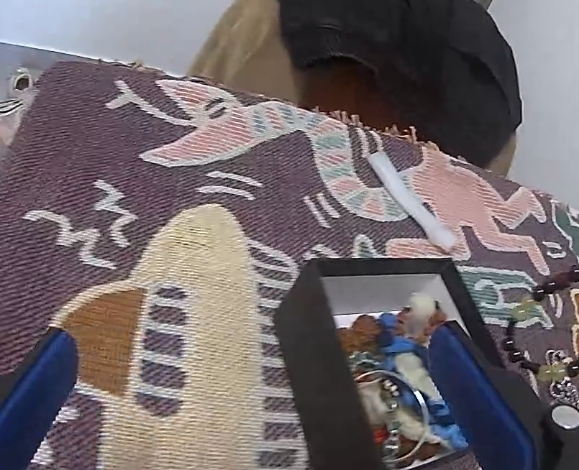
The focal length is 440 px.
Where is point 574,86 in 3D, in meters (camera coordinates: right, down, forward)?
(0.900, -0.436, 1.112)

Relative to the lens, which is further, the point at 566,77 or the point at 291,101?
the point at 566,77

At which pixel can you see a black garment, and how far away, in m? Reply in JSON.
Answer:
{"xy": [398, 31], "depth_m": 0.556}

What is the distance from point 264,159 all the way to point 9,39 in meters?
1.671

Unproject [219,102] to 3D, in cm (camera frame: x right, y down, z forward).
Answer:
(-6.1, -11.5, 36.9)

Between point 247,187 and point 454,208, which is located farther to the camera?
point 454,208

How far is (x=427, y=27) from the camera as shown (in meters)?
0.581

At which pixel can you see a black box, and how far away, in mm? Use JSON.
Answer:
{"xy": [319, 376], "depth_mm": 211}

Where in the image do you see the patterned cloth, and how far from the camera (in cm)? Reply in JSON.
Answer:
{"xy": [183, 153], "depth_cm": 33.4}

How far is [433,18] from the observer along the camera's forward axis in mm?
582

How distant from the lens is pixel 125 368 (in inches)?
8.15

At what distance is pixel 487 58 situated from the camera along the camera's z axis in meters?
0.607

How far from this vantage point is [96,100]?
32.3 cm

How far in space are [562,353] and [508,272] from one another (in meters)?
0.099

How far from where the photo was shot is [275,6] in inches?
19.55

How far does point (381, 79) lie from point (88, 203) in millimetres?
456

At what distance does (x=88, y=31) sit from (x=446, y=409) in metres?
1.740

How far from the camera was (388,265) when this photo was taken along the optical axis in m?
0.253

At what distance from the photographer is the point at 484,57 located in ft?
1.983

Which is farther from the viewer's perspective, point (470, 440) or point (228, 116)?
point (228, 116)
